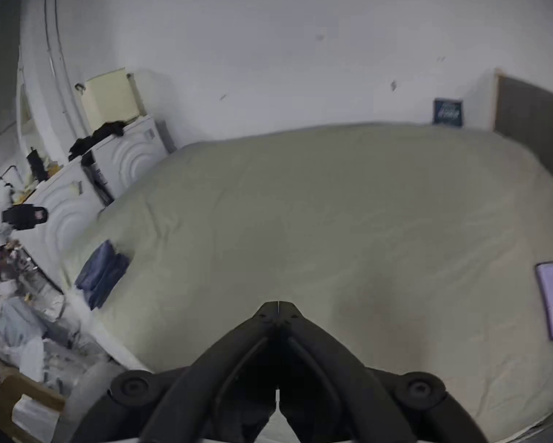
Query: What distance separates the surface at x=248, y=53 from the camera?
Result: ~88.8 cm
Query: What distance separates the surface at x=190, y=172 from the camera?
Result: ~87.7 cm
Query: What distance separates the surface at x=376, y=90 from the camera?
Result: ~82.4 cm
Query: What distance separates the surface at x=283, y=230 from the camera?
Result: ~44.6 cm
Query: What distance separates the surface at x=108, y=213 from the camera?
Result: ~81.8 cm
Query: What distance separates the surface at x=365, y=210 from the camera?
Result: ~43.2 cm
